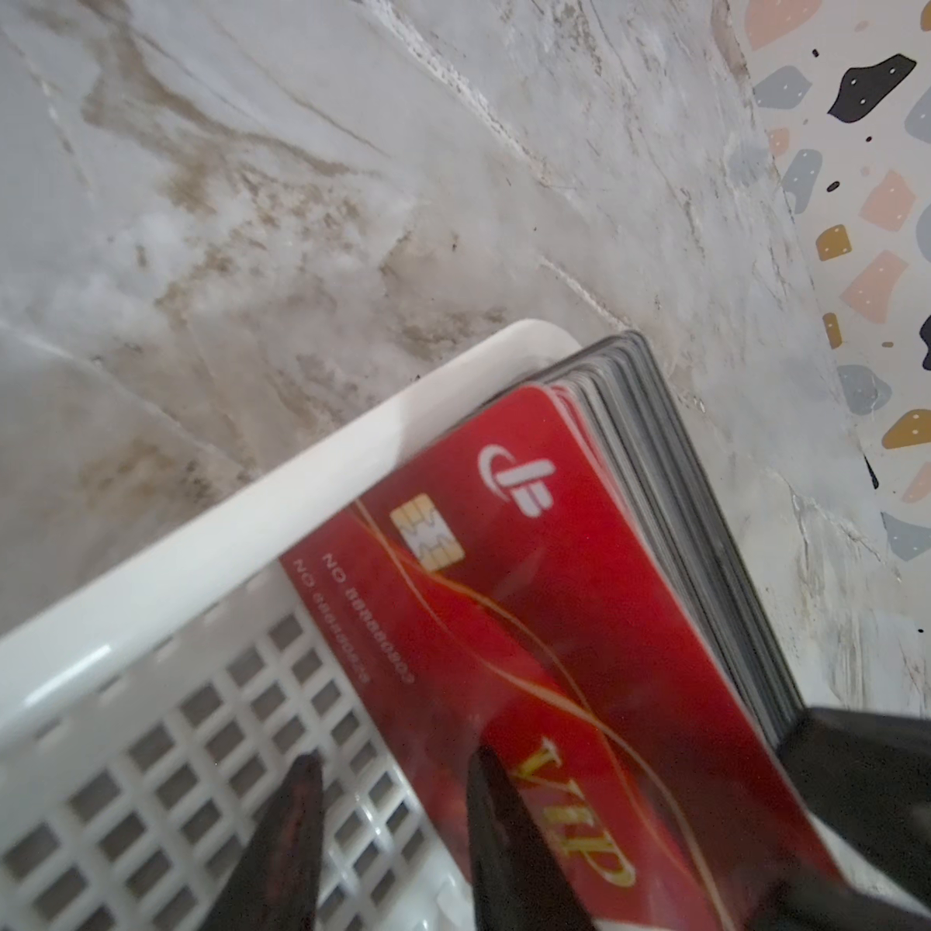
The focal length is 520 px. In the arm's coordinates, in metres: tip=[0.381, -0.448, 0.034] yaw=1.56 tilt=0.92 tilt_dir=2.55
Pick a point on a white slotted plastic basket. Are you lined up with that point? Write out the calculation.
White slotted plastic basket: pixel (122, 828)
Going straight down, the gripper lands at: (369, 770)
Offset right in the picture ≈ -0.043 m
Offset up in the picture ≈ -0.001 m
Picture right, in the arm's axes = (cos(yaw), sin(yaw)) = (cos(1.56), sin(1.56)) = (0.011, 1.000)
Picture up, in the arm's axes = (-sin(yaw), cos(yaw)) = (-1.000, 0.011)
Move = offset right · picture right + offset up · picture up = -0.043 · (0.011, 1.000) + (-0.001) · (-1.000, 0.011) = (0.001, -0.043) m
New position = tip + move = (0.381, -0.448) + (0.001, -0.043) = (0.382, -0.491) m
Length of the move = √(0.001² + (-0.043)²) = 0.043 m
Lined up (within 0.02 m)? 0.043 ≥ 0.02, so no
